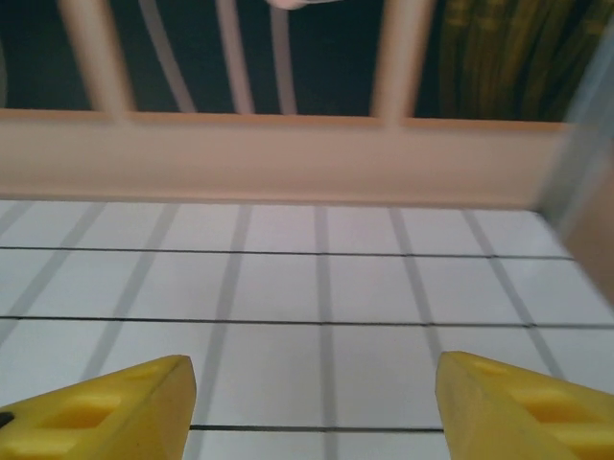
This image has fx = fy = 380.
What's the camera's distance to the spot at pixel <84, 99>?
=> Approx. 46.9 centimetres
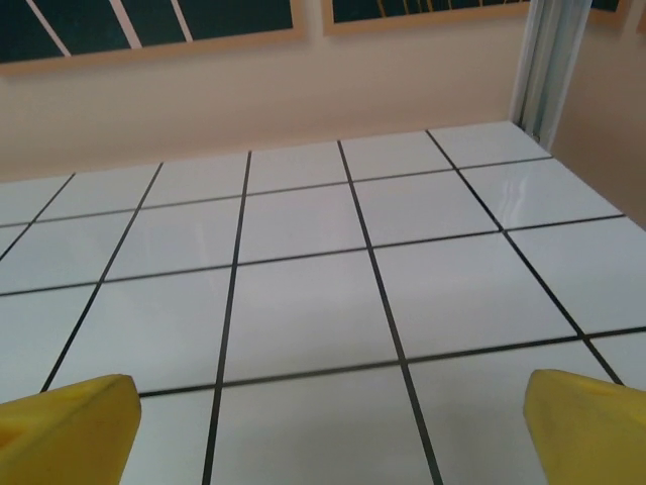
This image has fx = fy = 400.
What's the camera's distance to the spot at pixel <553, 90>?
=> Approx. 43.9 centimetres
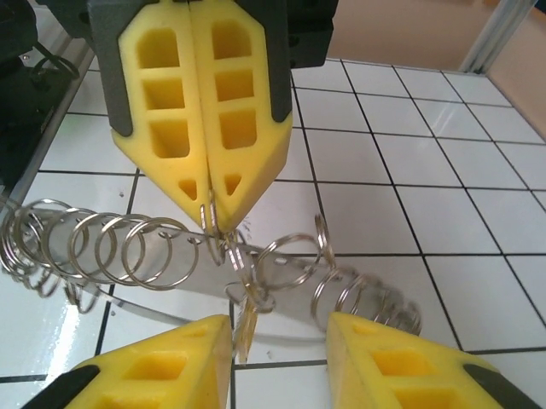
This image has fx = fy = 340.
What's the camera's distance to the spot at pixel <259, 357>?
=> Approx. 26.5 centimetres
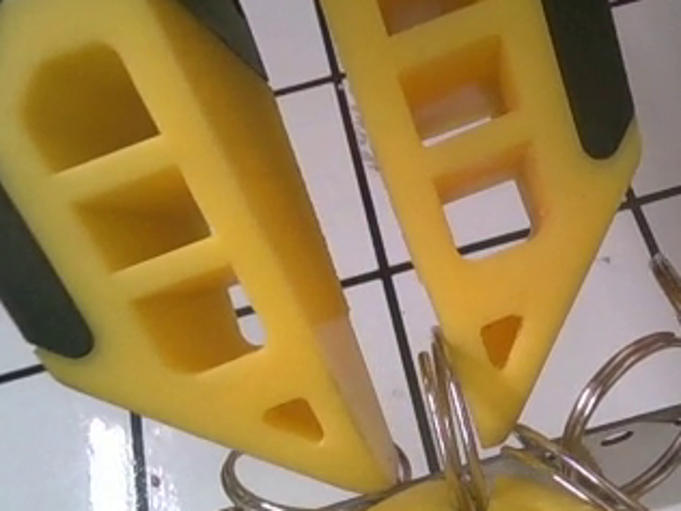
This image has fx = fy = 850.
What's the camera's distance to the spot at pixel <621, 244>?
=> Approx. 31.3 centimetres
